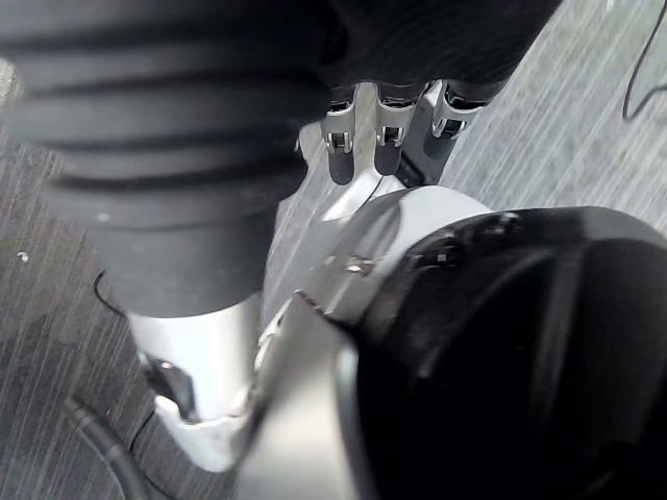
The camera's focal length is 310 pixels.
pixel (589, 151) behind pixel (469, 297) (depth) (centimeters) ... 54.2
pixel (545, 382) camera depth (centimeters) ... 8.7
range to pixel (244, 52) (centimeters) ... 4.8
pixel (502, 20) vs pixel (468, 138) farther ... pixel (468, 138)
